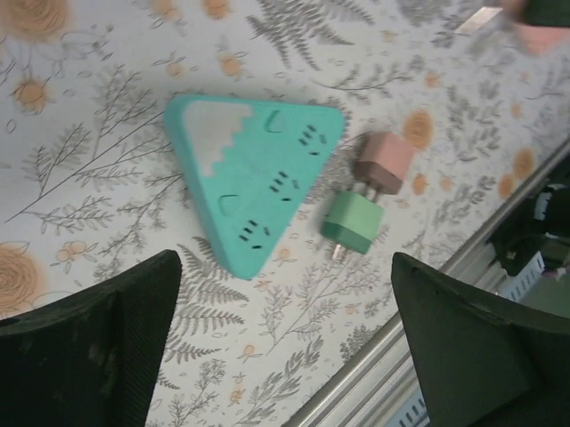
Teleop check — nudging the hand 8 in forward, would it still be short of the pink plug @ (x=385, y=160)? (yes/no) no
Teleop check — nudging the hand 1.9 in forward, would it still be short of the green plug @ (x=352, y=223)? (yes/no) yes
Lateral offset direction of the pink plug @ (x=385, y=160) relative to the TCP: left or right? right
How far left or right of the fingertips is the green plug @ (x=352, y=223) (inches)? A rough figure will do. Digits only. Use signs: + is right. 2
